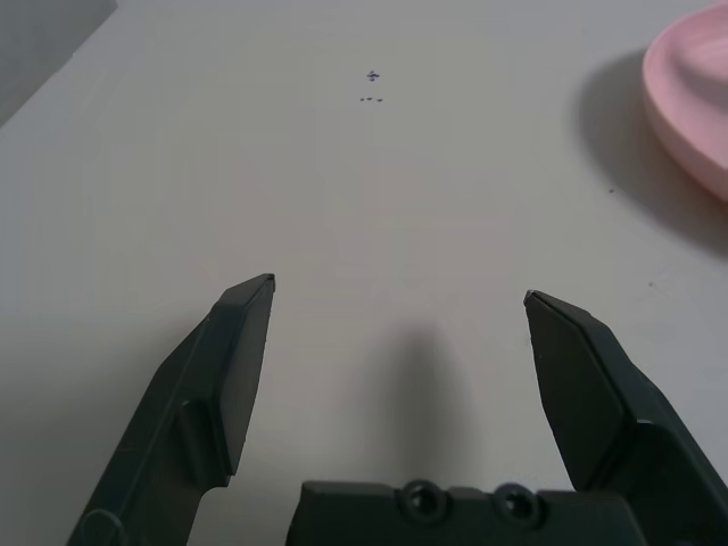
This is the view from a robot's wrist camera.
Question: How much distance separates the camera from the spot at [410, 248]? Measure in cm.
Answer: about 18.9 centimeters

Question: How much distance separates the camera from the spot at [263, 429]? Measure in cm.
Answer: about 15.6 centimeters

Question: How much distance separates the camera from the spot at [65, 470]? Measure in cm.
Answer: about 15.0 centimeters

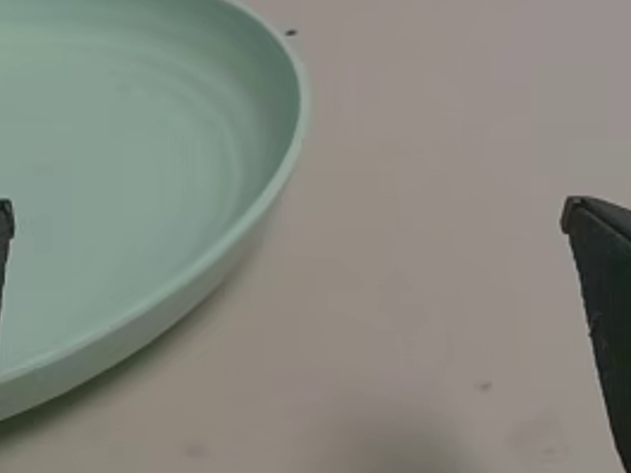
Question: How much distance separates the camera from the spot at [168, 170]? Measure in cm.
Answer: about 23.7 centimeters

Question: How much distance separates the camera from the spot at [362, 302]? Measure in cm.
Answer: about 20.4 centimeters

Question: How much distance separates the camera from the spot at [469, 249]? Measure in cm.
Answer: about 21.6 centimeters

